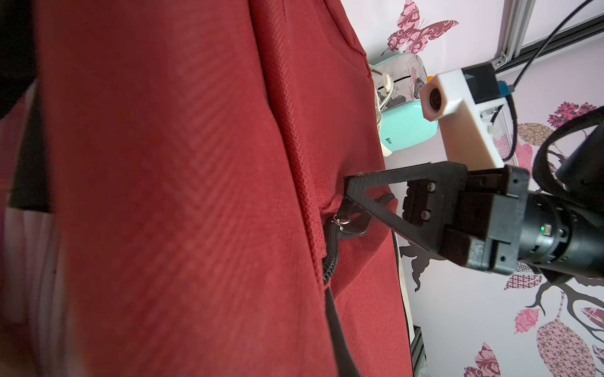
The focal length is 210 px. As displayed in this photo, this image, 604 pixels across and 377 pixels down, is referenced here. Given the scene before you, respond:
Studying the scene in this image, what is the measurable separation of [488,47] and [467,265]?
2.550 feet

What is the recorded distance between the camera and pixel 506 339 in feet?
1.90

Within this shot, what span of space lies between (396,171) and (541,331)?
765 millimetres

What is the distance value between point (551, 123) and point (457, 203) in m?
0.72

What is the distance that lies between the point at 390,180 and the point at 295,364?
13.6cm

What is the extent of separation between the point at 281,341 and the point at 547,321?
84.7 cm

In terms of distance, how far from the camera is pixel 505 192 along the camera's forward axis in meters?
0.13

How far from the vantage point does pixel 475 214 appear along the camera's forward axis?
13.9 cm

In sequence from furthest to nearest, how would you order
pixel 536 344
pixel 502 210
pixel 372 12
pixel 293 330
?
pixel 536 344, pixel 372 12, pixel 502 210, pixel 293 330

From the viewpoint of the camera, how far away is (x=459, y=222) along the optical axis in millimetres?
146

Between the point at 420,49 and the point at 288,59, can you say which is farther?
the point at 420,49

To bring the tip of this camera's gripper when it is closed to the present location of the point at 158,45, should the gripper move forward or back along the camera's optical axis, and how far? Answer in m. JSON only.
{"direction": "back", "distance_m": 0.045}

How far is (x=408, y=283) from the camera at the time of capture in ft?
2.41

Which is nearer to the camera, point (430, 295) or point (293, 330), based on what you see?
point (293, 330)

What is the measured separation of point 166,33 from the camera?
0.05 m

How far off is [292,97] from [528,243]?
17.7cm

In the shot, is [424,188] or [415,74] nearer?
[424,188]

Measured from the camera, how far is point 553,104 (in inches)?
22.66

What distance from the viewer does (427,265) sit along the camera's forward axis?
2.323 feet

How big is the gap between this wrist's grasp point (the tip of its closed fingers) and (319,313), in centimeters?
2.5

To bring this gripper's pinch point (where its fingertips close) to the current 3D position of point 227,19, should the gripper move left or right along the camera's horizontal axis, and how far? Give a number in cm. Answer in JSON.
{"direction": "left", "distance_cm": 2.1}

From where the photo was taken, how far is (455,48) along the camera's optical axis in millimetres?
612

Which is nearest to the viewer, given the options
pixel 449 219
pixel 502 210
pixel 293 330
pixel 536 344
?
pixel 293 330

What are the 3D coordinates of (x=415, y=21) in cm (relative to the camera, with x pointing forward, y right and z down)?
(52.8, 28.0, -38.0)

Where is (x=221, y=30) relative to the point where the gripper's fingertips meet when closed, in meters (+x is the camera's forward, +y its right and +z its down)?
(-0.040, -0.022, -0.088)

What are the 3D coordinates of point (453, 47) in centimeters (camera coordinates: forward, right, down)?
(60.8, 43.3, -36.6)

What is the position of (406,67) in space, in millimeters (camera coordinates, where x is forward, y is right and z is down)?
(536, 261, -275)
